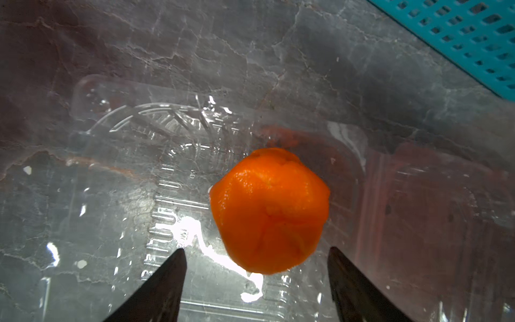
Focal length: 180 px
the frontmost orange @ [270, 198] from gripper fingertips ... 3.2 cm
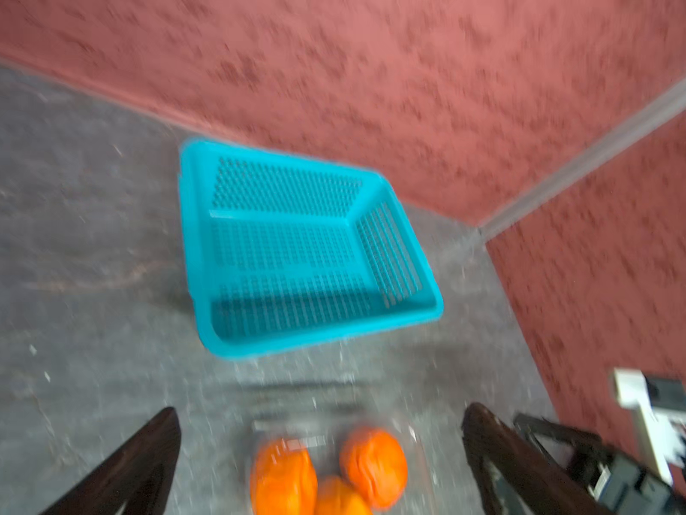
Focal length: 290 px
the frontmost orange @ [284, 476] from gripper fingertips ... 23.0 cm
